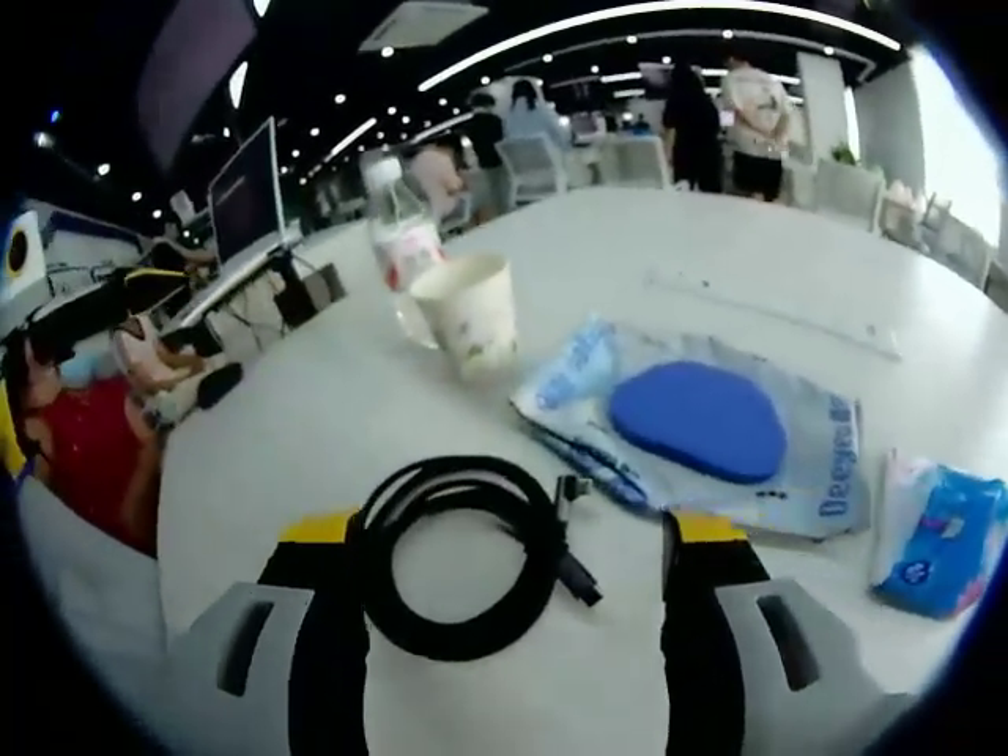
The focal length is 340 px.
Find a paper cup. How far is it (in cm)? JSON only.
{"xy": [463, 298], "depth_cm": 19.4}
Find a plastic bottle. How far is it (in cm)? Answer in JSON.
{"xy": [400, 224], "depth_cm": 23.8}
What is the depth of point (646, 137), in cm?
146.1
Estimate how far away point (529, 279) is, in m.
0.380
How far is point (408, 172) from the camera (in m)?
2.108
